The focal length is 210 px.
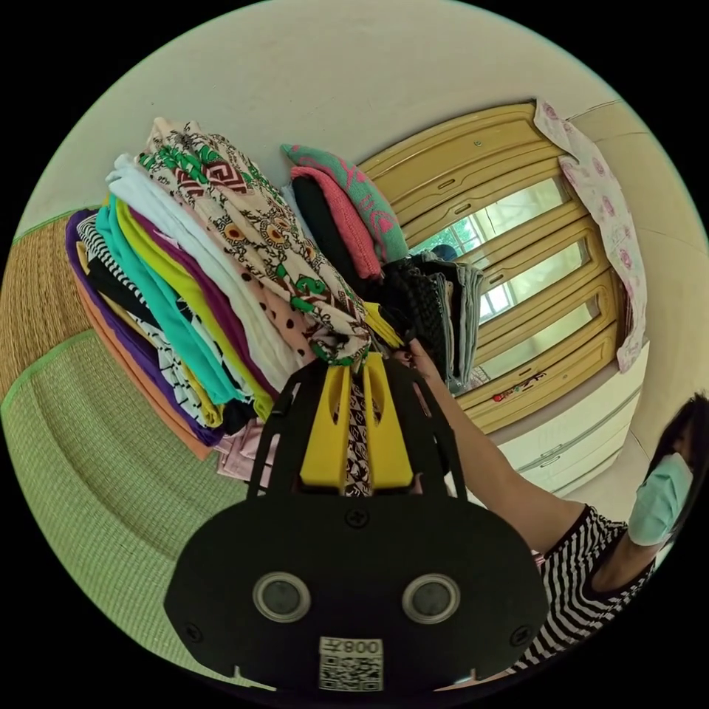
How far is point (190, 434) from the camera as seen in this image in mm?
343
